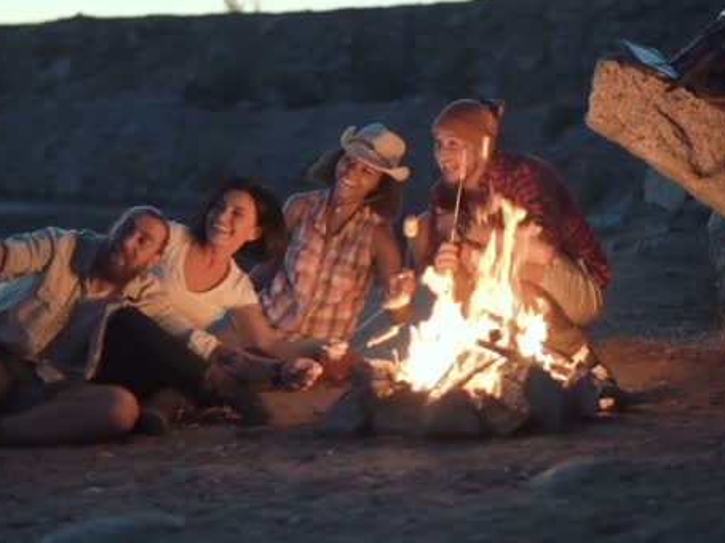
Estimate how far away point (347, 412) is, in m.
6.22
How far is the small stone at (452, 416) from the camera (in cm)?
598.8
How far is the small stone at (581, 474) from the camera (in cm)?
483.6
